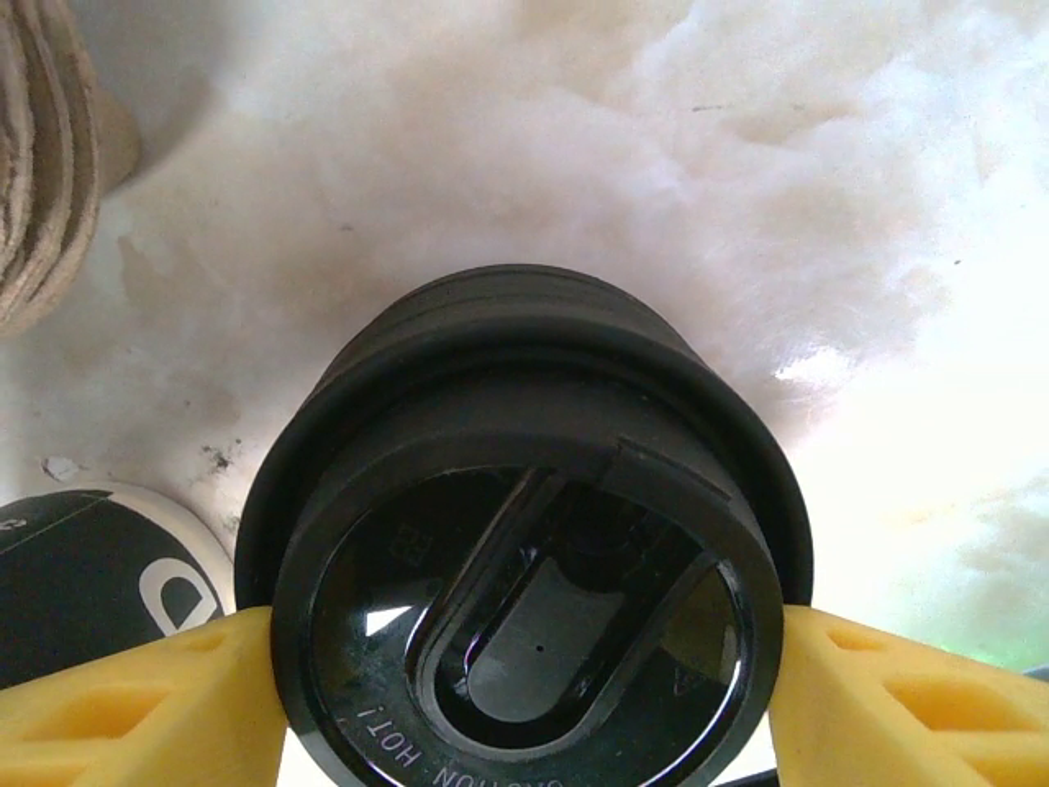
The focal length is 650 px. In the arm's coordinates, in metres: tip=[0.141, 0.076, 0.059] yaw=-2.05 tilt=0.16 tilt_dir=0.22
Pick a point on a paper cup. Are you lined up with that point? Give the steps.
Paper cup: pixel (82, 574)
Where the gripper would land: (529, 644)
Gap right in the image: about -0.088 m
Gap up in the image: about -0.008 m, ignoring height (the point only appears above the landing spot because of the viewpoint)
Image right, in the arm's axes = (cos(yaw), sin(yaw)) = (cos(-2.05), sin(-2.05)) = (-0.461, -0.887)
Image up, in the arm's axes = (-sin(yaw), cos(yaw)) = (0.887, -0.461)
Move = gap right * image right + gap up * image up = -0.088 * (-0.461, -0.887) + (-0.008) * (0.887, -0.461) = (0.033, 0.082) m
New position = tip + move = (0.141, 0.076) + (0.033, 0.082) = (0.174, 0.158) m
Length of the move = sqrt(0.033^2 + 0.082^2) = 0.088 m
Lined up (within 0.02 m)? 0.088 >= 0.02, so no
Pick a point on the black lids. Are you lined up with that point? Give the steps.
Black lids: pixel (525, 494)
Where the gripper would land: (529, 644)
Gap right in the image: about 0.000 m
Gap up in the image: about 0.027 m
Image right, in the arm's axes = (cos(yaw), sin(yaw)) = (cos(-2.05), sin(-2.05)) = (-0.461, -0.887)
Image up, in the arm's axes = (-sin(yaw), cos(yaw)) = (0.887, -0.461)
Move = gap right * image right + gap up * image up = 0.000 * (-0.461, -0.887) + 0.027 * (0.887, -0.461) = (0.024, -0.012) m
New position = tip + move = (0.141, 0.076) + (0.024, -0.012) = (0.165, 0.064) m
Length of the move = sqrt(0.024^2 + (-0.012)^2) = 0.027 m
Lined up (within 0.02 m)? 0.027 >= 0.02, so no
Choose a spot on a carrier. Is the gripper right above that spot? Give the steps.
Carrier: pixel (43, 146)
Where the gripper would land: (529, 644)
Gap right in the image: about -0.062 m
Gap up in the image: about 0.068 m
Image right, in the arm's axes = (cos(yaw), sin(yaw)) = (cos(-2.05), sin(-2.05)) = (-0.461, -0.887)
Image up, in the arm's axes = (-sin(yaw), cos(yaw)) = (0.887, -0.461)
Move = gap right * image right + gap up * image up = -0.062 * (-0.461, -0.887) + 0.068 * (0.887, -0.461) = (0.089, 0.024) m
New position = tip + move = (0.141, 0.076) + (0.089, 0.024) = (0.230, 0.100) m
Length of the move = sqrt(0.089^2 + 0.024^2) = 0.092 m
Lined up (within 0.02 m)? 0.092 >= 0.02, so no
